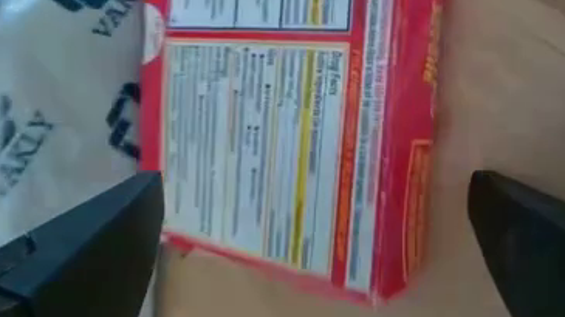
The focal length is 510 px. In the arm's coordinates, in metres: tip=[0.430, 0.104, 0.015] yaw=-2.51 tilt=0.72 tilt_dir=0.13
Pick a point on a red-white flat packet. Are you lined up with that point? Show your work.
Red-white flat packet: pixel (285, 54)
Spot straight below the gripper: (334, 198)
Error right in the picture ~ -0.012 m
Error up in the picture ~ 0.032 m
Picture right, in the arm's axes = (cos(yaw), sin(yaw)) = (cos(-2.51), sin(-2.51)) = (-0.807, -0.590)
Picture up, in the arm's axes = (-sin(yaw), cos(yaw)) = (0.590, -0.807)
Move = error right * picture right + error up * picture up = -0.012 * (-0.807, -0.590) + 0.032 * (0.590, -0.807) = (0.029, -0.019) m
New position = tip + move = (0.430, 0.104) + (0.029, -0.019) = (0.459, 0.085) m
Length of the move = sqrt(0.029**2 + (-0.019)**2) = 0.035 m
Lined up (within 0.02 m)? 0.035 >= 0.02, so no
